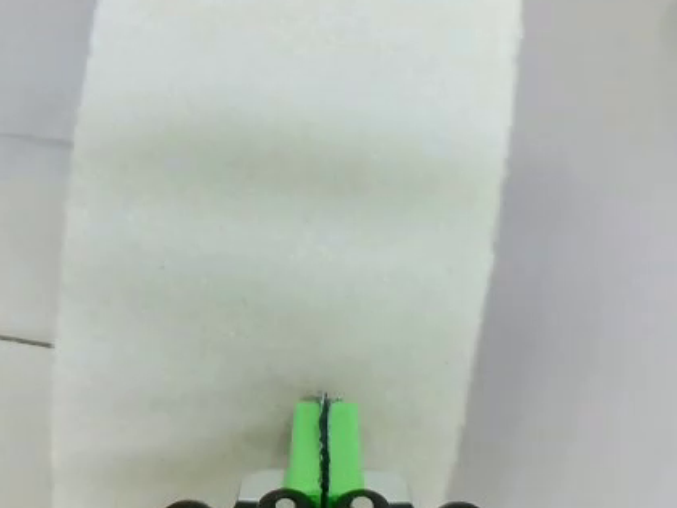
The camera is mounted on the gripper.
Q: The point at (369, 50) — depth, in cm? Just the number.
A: 13.3
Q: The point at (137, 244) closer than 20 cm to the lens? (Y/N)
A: Y
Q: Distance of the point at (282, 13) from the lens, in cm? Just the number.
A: 13.0
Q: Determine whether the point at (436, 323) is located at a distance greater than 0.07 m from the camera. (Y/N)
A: Y
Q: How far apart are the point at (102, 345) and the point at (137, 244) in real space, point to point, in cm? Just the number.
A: 2.6
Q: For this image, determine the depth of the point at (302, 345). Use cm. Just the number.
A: 13.6
